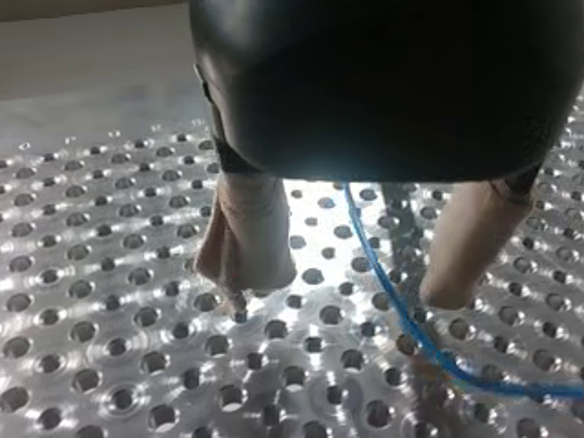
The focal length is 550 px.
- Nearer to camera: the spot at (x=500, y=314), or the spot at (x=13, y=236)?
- The spot at (x=500, y=314)
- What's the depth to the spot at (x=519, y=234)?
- 224 millimetres
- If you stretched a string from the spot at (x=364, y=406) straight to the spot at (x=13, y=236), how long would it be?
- 151 millimetres
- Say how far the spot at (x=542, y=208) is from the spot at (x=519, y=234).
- 25 millimetres
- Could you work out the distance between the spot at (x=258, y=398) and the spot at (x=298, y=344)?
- 24 millimetres
